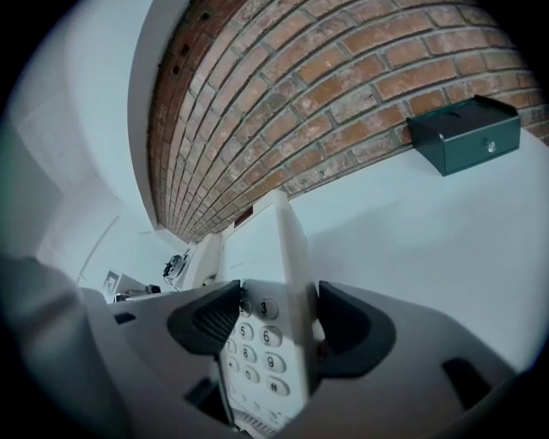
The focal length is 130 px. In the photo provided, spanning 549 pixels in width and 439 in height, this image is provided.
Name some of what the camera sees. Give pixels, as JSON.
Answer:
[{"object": "grey keypad", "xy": [255, 353]}]

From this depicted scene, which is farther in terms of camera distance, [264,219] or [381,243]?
[381,243]

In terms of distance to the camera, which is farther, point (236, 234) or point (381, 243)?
point (381, 243)

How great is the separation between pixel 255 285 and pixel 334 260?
0.188 meters

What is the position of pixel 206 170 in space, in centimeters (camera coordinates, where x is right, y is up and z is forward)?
(-31.6, 22.4, 52.7)

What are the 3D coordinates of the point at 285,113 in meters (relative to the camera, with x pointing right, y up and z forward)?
(0.023, 0.273, 0.279)

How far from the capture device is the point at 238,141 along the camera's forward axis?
1.240ft

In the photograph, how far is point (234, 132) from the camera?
35.8 cm

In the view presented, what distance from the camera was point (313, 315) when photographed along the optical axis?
0.242 feet

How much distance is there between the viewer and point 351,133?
0.857 ft

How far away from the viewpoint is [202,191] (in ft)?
2.167

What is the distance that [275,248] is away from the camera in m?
0.093

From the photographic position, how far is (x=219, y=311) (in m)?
0.064

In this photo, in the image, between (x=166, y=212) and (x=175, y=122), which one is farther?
(x=166, y=212)

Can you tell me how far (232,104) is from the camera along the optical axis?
0.290 m

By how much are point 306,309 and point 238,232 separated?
0.089m

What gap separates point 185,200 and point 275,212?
958mm

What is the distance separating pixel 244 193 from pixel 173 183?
0.556m
